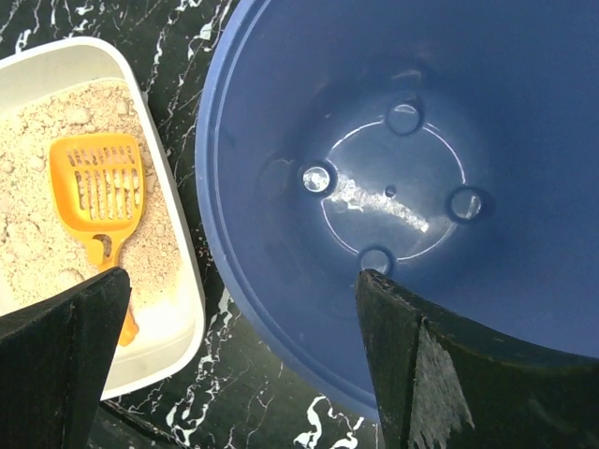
Gripper fingertips to the yellow slotted plastic scoop located at (95, 168), straight line: at most 20 centimetres?
Options: No | Yes
Answer: No
Horizontally in the photo, is the path from the bucket located at (427, 131) to the yellow slotted plastic scoop located at (95, 168) to the right or to the left?
Options: left | right
Answer: left
